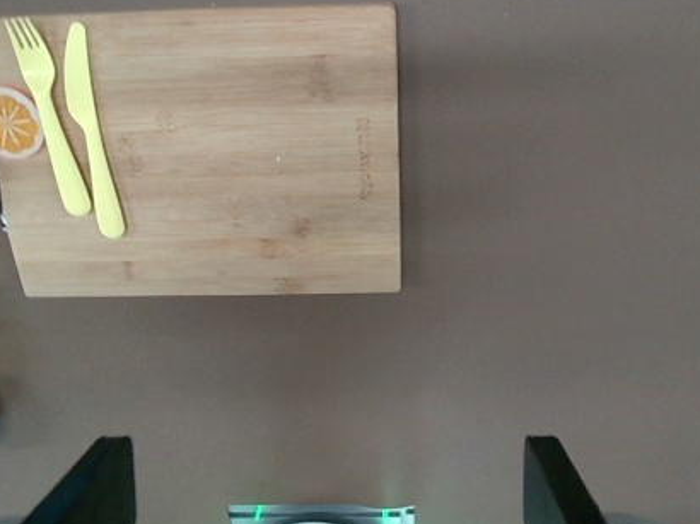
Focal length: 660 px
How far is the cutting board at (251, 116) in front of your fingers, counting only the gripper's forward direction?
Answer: About 35.5 cm, forward only.
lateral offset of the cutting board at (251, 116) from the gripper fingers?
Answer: Something like 8.3 cm left.
